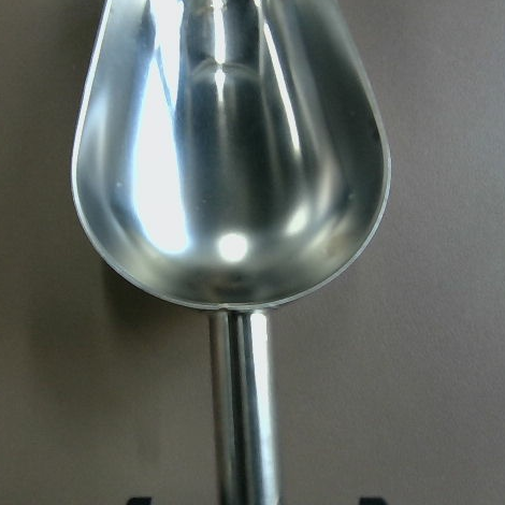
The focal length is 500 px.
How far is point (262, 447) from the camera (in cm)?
16.2
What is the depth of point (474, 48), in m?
0.198
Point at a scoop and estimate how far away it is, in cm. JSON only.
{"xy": [218, 233], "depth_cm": 15.8}
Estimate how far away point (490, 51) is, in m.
0.198
